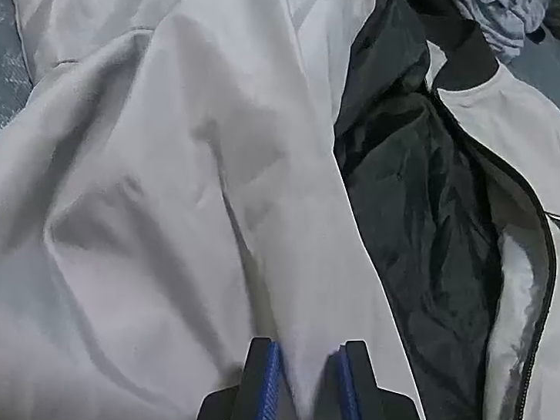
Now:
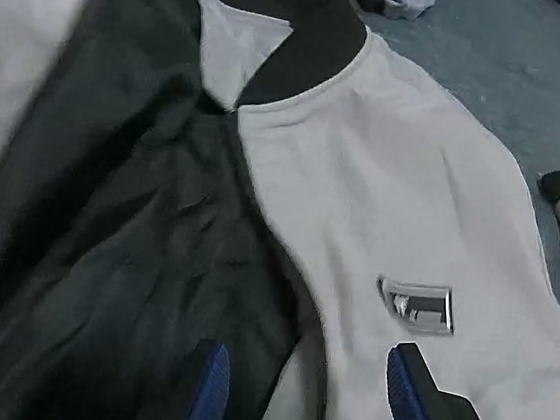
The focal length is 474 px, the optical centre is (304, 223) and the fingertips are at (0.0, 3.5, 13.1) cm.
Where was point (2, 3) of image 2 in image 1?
out of view
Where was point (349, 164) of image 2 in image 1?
[503, 137]
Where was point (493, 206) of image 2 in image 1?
out of view
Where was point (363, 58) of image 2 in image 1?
[500, 74]
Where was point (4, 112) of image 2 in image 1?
[351, 38]
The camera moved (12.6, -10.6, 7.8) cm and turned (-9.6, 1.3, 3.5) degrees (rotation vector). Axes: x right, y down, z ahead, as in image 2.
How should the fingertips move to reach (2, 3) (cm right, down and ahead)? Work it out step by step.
Match in image 1: out of view, so can't triangulate
Estimated depth ≈ 14.1 cm
Right of the camera ≈ -11.7 cm
Down from the camera ≈ -8.5 cm
Offset = (right, down, depth) − fingertips = (-11.7, -8.5, 14.1) − (0.0, 3.5, 13.1) = (-11.7, -12.0, 1.0) cm
Would closing now pinch that exact spot? no
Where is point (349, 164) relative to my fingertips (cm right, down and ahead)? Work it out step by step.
Match in image 1: (503, 137)
Lens distortion: too large to triangulate
Estimated depth ≈ 26.8 cm
Right of the camera = (x − centre x) × depth / focal length = (349 − 304) × 26.8 / 474 = 2.5 cm
Down from the camera = (y − centre y) × depth / focal length = (164 − 223) × 26.8 / 474 = -3.3 cm
Offset = (right, down, depth) − fingertips = (2.5, -3.3, 26.8) − (0.0, 3.5, 13.1) = (2.5, -6.8, 13.7) cm
Would closing now pinch that exact spot? no
